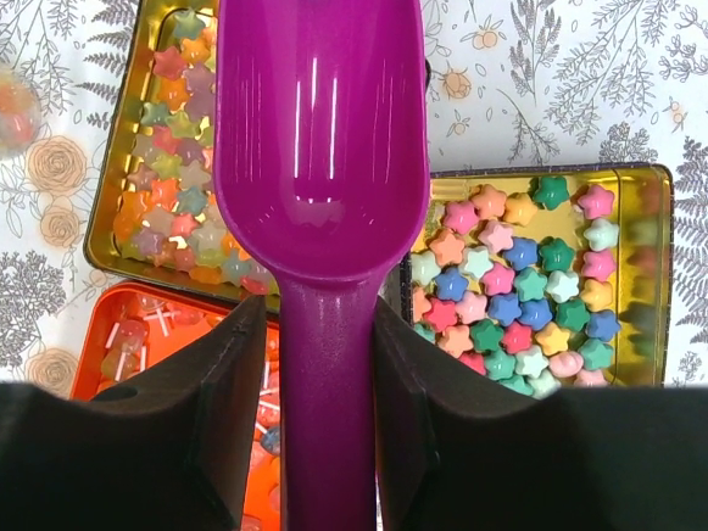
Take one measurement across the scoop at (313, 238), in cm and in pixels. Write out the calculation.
True span ~ 4.8 cm
Endpoints: (237, 238), (414, 238)
Apparent span = 414 - 237 = 177 px
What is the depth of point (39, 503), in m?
0.035
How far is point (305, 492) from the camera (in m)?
0.117
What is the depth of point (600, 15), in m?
0.331
